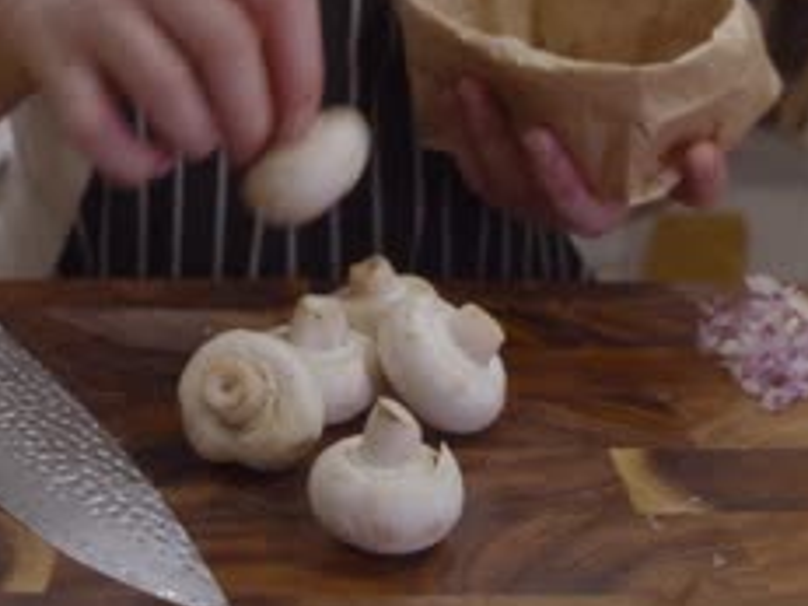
Query: Quick check: width of the white mushroom located at 386,485?
A) 2.6 cm B) 5.5 cm
Result: B
Query: Tell me which of the white mushroom located at 386,485 and the diced onion pile is more distant from the lens.
A) the diced onion pile B) the white mushroom
Result: A
